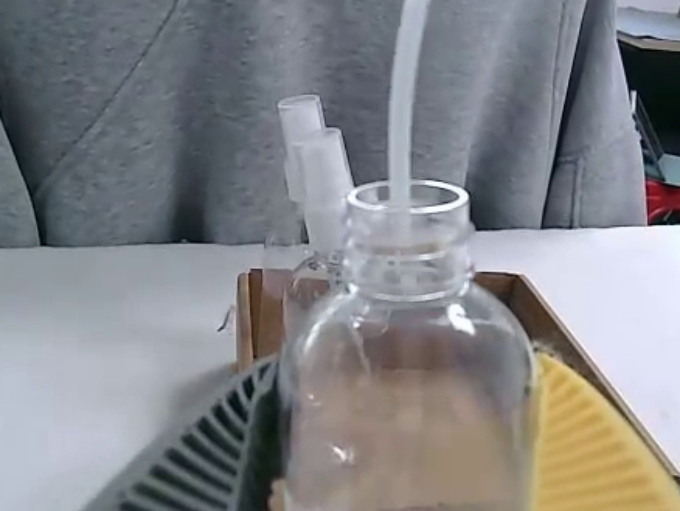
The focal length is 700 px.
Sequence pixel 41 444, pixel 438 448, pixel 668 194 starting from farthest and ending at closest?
1. pixel 668 194
2. pixel 41 444
3. pixel 438 448

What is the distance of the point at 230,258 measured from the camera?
455 millimetres

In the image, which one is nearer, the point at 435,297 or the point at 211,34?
the point at 435,297

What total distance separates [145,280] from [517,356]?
1.134ft

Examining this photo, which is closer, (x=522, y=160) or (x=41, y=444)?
(x=41, y=444)

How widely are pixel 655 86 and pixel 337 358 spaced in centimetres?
183.6

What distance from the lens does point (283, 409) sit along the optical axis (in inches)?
4.58

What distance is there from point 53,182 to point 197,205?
0.08m

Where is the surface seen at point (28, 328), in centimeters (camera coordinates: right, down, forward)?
(-16.1, 3.8, 37.6)

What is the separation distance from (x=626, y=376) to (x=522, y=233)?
0.16 meters

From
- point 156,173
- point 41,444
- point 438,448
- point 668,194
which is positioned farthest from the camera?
point 668,194

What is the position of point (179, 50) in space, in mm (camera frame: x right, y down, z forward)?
(-88, -113, 387)

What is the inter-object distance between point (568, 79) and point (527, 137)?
1.82 inches

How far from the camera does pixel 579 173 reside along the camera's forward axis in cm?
50.3

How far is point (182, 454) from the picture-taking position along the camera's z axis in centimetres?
9.9

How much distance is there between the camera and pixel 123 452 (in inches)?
12.03

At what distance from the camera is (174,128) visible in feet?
1.36

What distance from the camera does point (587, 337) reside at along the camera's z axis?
40.9 centimetres

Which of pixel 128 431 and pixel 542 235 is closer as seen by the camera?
pixel 128 431

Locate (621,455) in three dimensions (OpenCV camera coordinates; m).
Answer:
(0.041, 0.029, 0.101)

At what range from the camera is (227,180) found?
44.3 centimetres

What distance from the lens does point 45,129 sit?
1.327 feet
